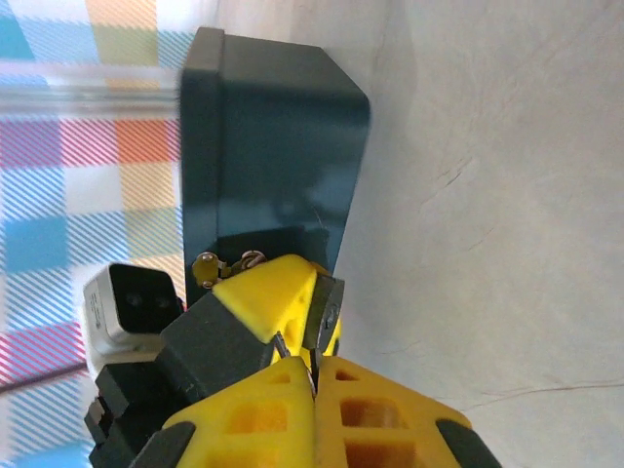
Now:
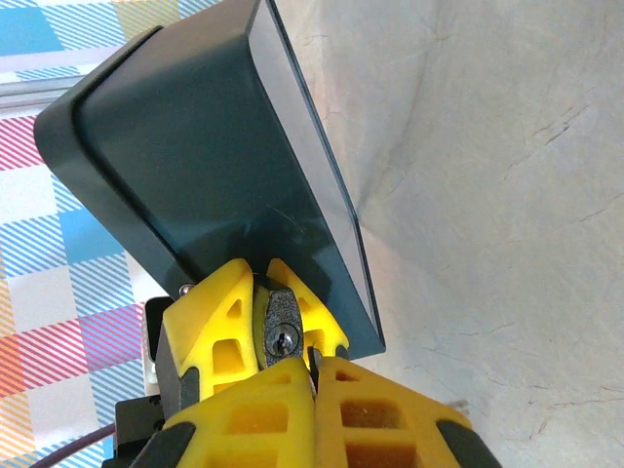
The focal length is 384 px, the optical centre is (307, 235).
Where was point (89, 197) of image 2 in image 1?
moved
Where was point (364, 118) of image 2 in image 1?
hidden
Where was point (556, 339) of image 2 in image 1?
[451, 353]
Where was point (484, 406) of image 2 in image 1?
hidden
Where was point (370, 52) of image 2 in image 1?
hidden
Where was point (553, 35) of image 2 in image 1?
[450, 102]
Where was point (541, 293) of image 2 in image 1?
[441, 313]
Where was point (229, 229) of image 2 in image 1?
moved
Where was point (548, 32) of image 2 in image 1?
[447, 99]
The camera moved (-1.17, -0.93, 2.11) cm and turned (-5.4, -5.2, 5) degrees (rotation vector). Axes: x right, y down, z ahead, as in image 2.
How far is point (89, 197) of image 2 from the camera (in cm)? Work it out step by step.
Same point in image 1: it moved, so can't triangulate
Depth by eye ~ 12.8 cm
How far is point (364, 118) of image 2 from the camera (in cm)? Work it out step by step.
Same point in image 1: hidden, so can't triangulate
Depth by eye ~ 24.7 cm
